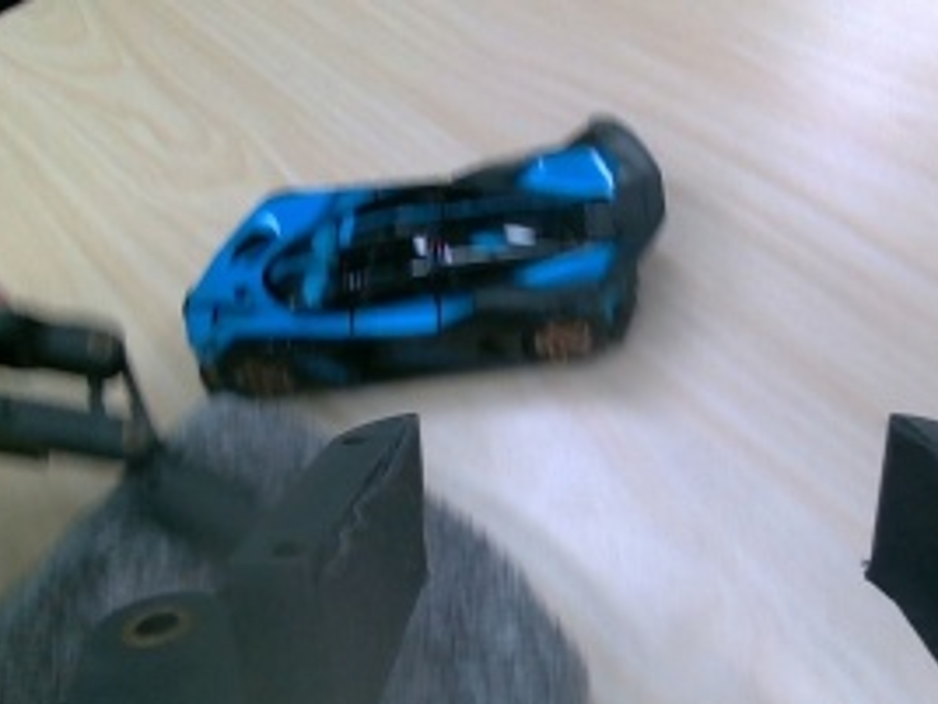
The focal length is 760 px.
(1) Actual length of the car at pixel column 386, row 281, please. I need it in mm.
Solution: 147 millimeters.
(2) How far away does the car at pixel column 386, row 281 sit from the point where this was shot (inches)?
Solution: 8.4 inches.
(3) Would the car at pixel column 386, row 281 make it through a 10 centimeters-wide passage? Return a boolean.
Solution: True
